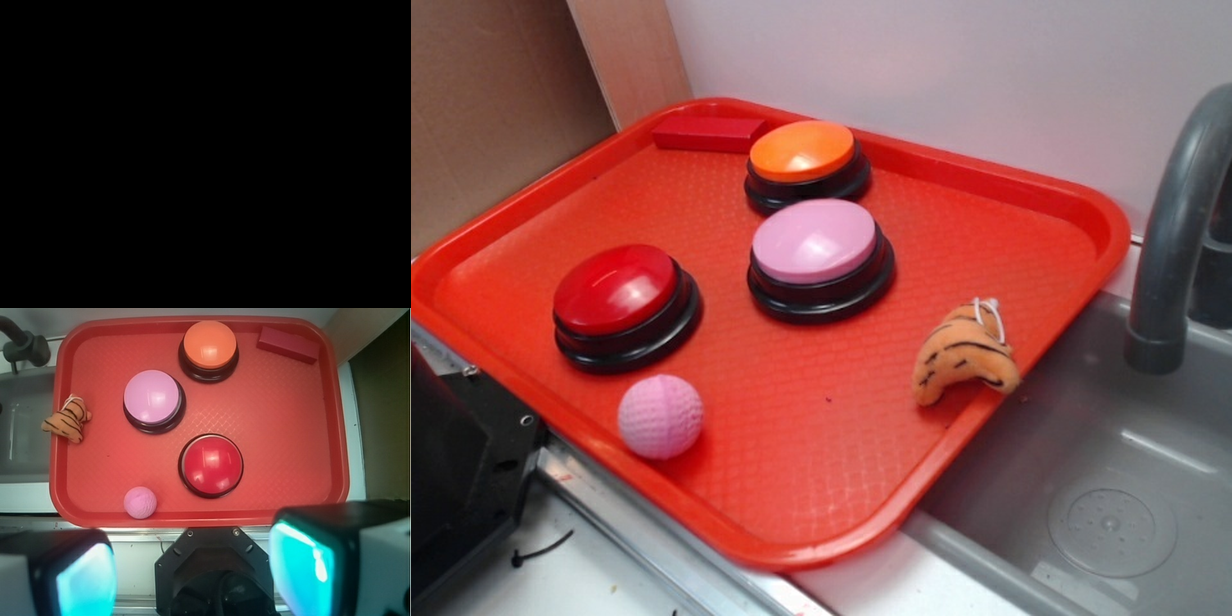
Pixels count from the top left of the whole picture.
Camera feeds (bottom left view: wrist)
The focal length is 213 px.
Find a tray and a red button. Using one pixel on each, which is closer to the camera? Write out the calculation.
Tray: at (289, 435), depth ~ 30.0 cm
Red button: at (211, 464), depth ~ 25.9 cm
Comparison: 25.9 < 30.0
Answer: red button
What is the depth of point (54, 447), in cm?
27.8
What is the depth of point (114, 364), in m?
0.303
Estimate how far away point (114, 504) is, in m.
0.288
